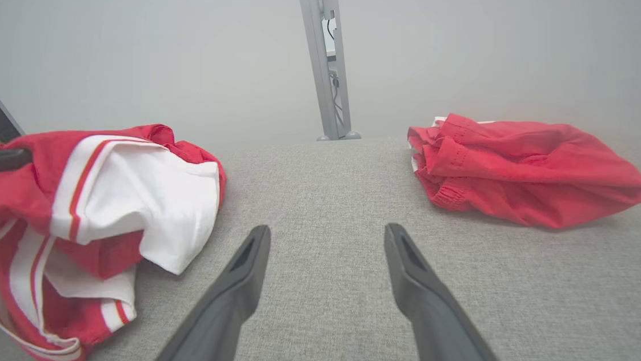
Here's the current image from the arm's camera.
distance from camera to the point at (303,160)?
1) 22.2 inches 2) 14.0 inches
2
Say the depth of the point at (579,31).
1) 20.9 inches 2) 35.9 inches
1
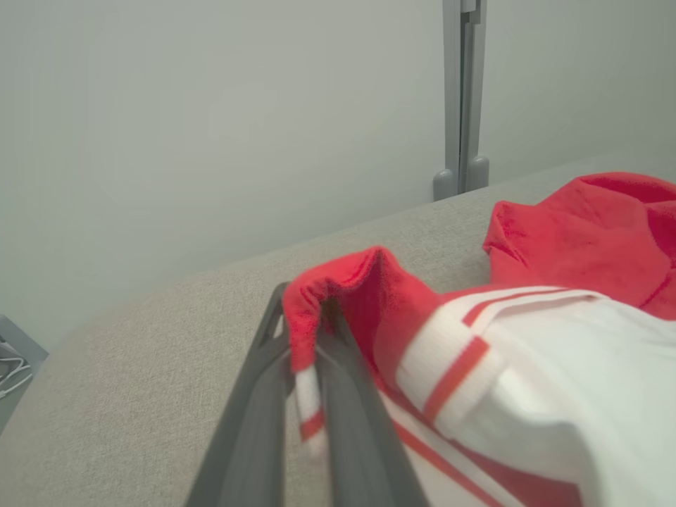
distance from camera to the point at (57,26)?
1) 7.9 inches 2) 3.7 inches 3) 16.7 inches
3
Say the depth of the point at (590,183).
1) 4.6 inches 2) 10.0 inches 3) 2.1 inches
2
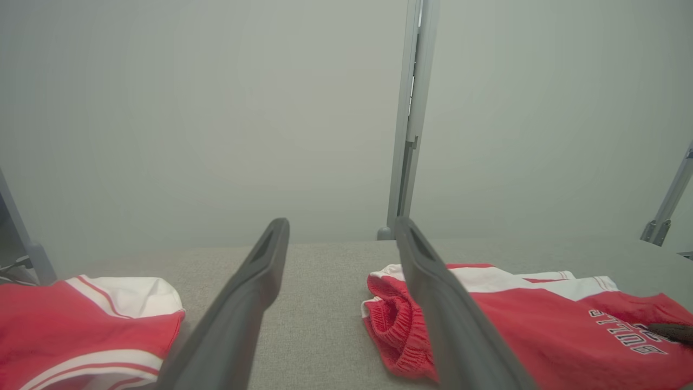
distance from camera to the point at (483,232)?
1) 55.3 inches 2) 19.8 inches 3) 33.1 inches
3
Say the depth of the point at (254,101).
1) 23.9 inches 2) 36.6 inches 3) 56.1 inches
1
